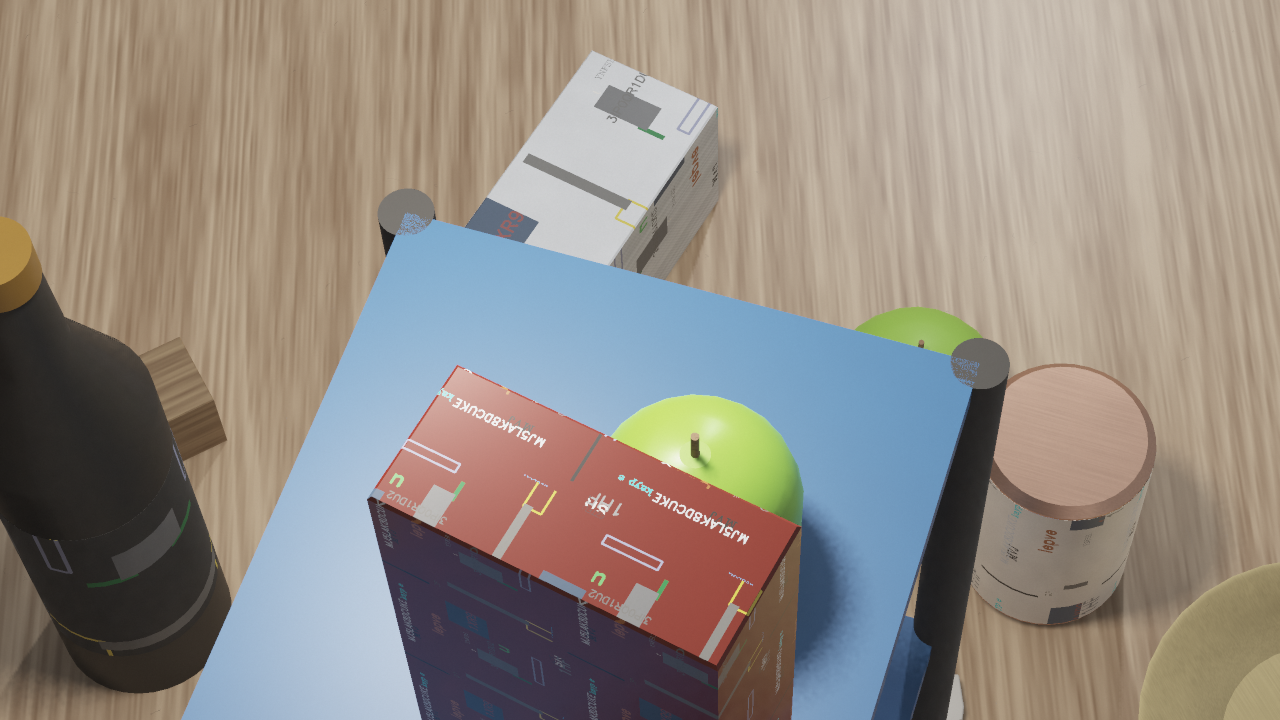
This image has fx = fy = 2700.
[request] How far from point (1087, 525) is the can seen at (1062, 493)?
[reply] Roughly 0.02 metres.
[request] How far from point (695, 703) is point (653, 195)?
[reply] Roughly 0.65 metres.
[request] How far from point (622, 150) is point (673, 64)?
[reply] Roughly 0.13 metres.
